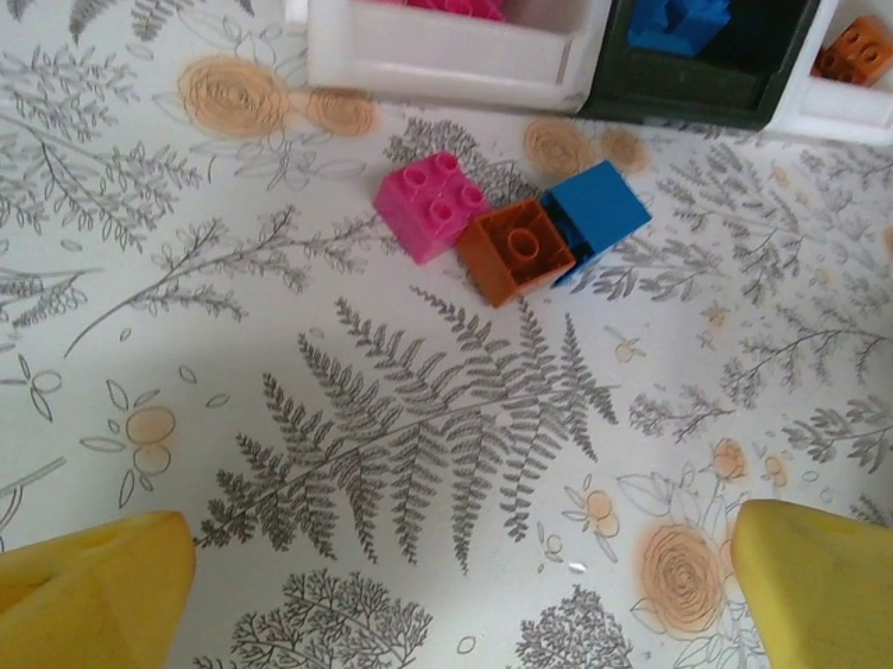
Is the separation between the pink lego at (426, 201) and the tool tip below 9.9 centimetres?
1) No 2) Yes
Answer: 1
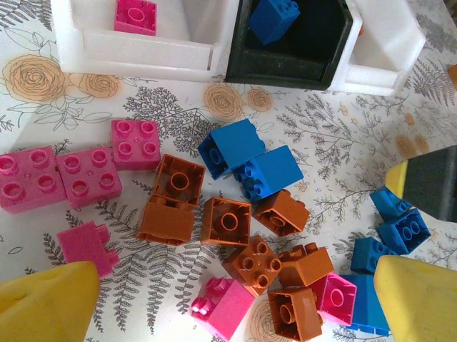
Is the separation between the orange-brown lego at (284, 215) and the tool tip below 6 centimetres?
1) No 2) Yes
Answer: 1
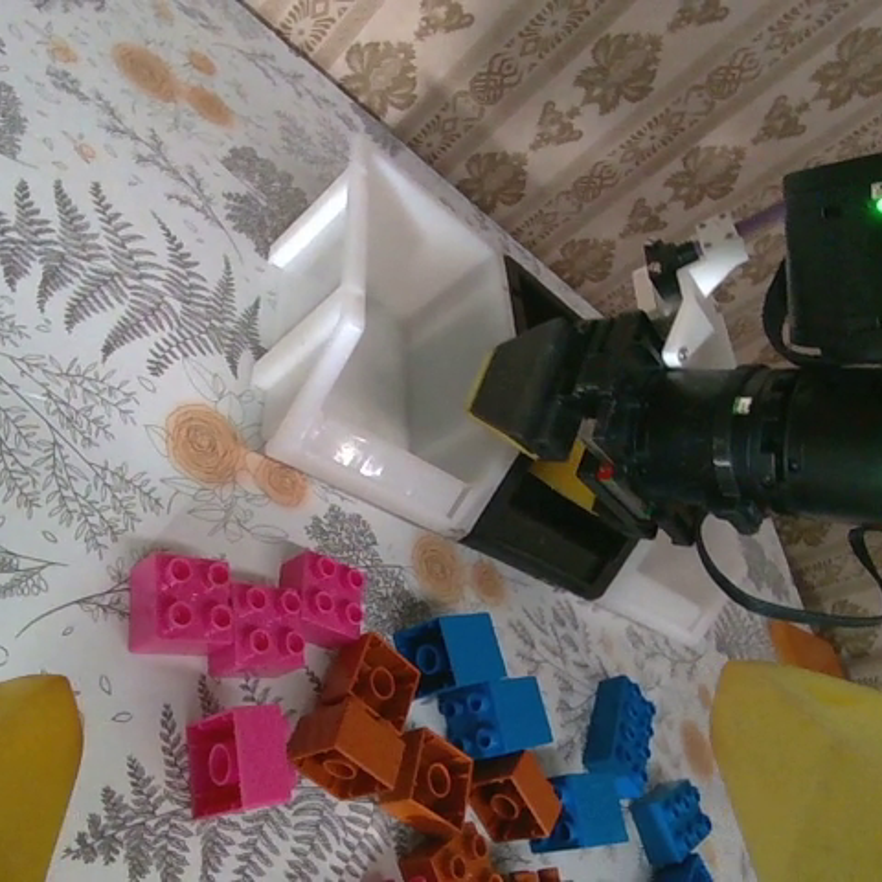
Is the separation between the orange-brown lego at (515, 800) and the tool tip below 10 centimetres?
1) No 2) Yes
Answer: 1
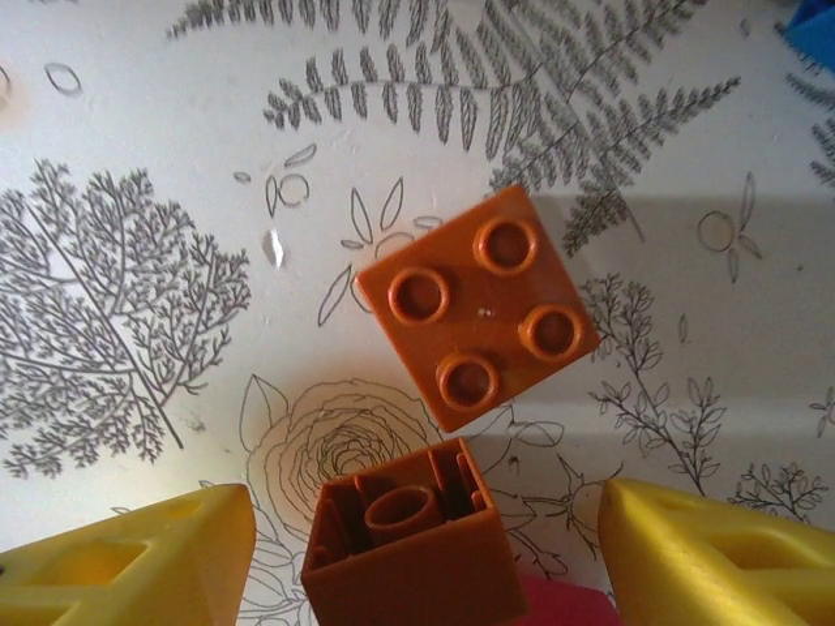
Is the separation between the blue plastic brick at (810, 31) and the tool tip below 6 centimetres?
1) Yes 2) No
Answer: 2
